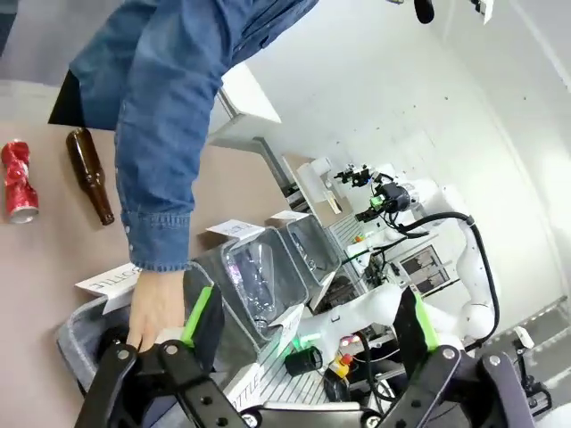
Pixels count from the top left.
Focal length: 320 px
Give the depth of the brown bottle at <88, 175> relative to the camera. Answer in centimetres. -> 49 centimetres
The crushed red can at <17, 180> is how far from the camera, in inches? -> 14 inches
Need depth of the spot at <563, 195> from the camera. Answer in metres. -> 2.27 metres
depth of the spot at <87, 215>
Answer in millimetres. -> 505 millimetres
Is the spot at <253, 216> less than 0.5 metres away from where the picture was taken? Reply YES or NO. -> NO
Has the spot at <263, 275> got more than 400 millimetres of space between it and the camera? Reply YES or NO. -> YES
